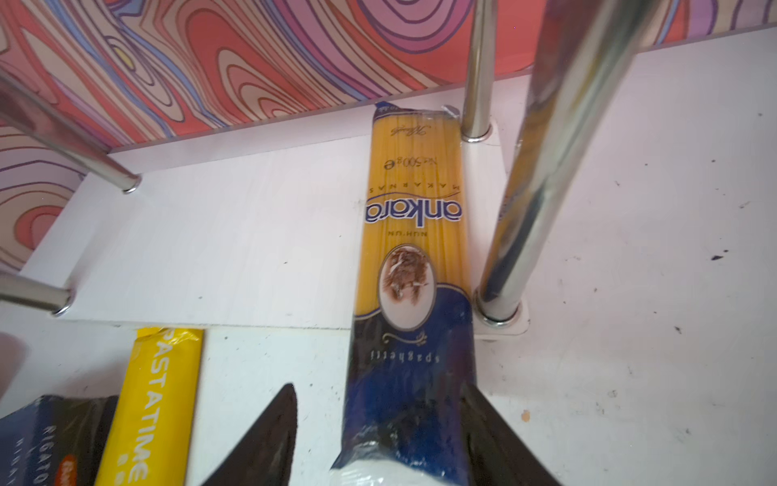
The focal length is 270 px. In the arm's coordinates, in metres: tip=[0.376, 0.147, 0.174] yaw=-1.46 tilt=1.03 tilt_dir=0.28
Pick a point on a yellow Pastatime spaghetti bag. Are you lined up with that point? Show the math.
Yellow Pastatime spaghetti bag: pixel (147, 448)
Where the gripper would land if lowered vertically: (404, 404)
Gap right in the picture ≈ -0.248 m
Gap up in the picture ≈ -0.028 m
Picture right, in the arm's axes = (cos(yaw), sin(yaw)) = (cos(-1.46), sin(-1.46)) = (0.111, -0.994)
Picture up, in the arm's axes = (-sin(yaw), cos(yaw)) = (0.994, 0.111)
Move = gap right × picture right + gap up × picture up = -0.248 × (0.111, -0.994) + (-0.028) × (0.994, 0.111) = (-0.055, 0.243) m
Goal = tip + move = (0.376, 0.147) + (-0.055, 0.243) = (0.321, 0.390) m
Length of the move = √((-0.055)² + 0.243²) = 0.249 m
Lined up (within 0.02 m)? 0.249 ≥ 0.02, so no
